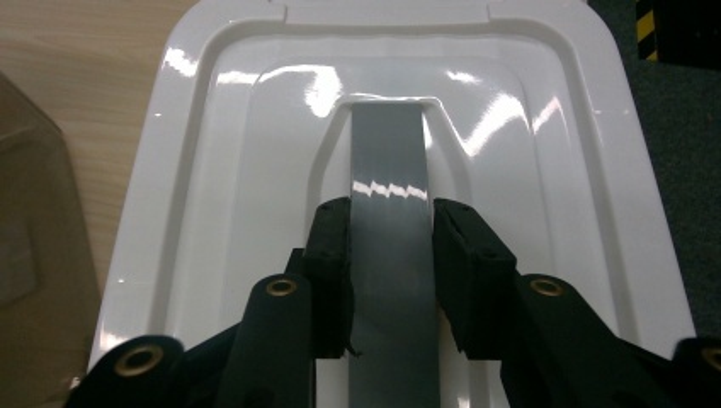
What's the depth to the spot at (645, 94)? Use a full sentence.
The camera is separated from the spot at (645, 94) by 42.4 inches.
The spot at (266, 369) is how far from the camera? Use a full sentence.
Along the camera's viewing axis, the spot at (266, 369) is 2.0 inches out.
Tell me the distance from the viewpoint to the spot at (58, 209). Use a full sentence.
Measured from the camera, the spot at (58, 209) is 9.0 inches away.
